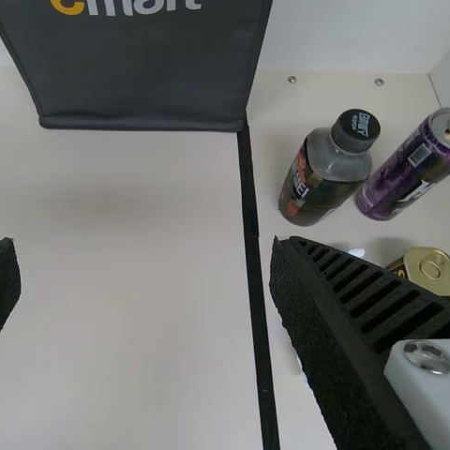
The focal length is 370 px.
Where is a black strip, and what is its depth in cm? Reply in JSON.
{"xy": [269, 427], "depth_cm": 38.6}
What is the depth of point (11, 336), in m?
0.418
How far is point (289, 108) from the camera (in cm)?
57.1
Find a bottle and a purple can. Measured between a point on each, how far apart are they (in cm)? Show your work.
Bottle: pixel (332, 166), depth ≈ 37.2 cm
Purple can: pixel (438, 147), depth ≈ 36.4 cm
Gap in the image plane ≈ 10.5 cm
Depth gap = 37.2 − 36.4 = 0.8 cm
Distance = √(gap in the image plane² + depth gap²) = √(10.5² + 0.8²) = 10.5 cm
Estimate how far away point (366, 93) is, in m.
0.589
